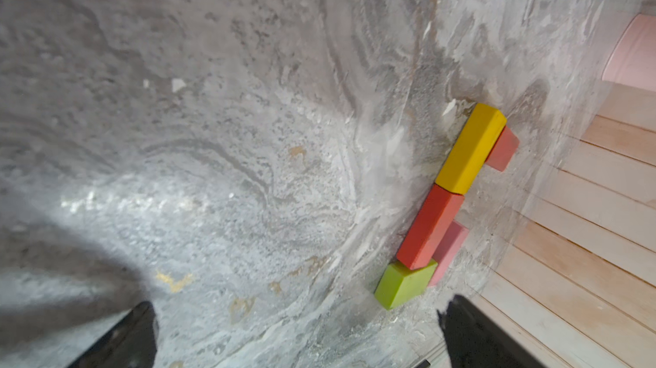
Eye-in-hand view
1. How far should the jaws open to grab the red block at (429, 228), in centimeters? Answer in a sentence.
That'd be about 2.5 cm.
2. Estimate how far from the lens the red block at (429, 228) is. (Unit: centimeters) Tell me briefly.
Approximately 20.8 cm.
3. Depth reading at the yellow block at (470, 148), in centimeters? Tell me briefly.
Looks like 19.6 cm.
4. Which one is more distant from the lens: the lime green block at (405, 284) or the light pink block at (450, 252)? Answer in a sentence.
That's the light pink block.
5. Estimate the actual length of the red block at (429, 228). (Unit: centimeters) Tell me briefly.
Around 6.0 cm long.
